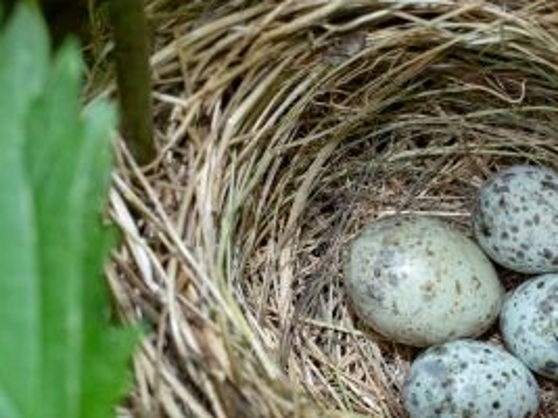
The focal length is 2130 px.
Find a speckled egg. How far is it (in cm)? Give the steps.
Pixel: (421, 281)
Endpoints: (345, 256), (500, 308)
Size in pixels = sqrt((500 - 345)^2 + (308 - 256)^2) = 163 px
Real size ≈ 2.4 cm
Depth = focal length * real size / size in pixels = 2130 * 2.4 / 163 = 31.4 cm
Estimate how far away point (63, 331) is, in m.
0.22
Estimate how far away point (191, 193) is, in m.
0.27
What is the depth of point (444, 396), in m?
0.30
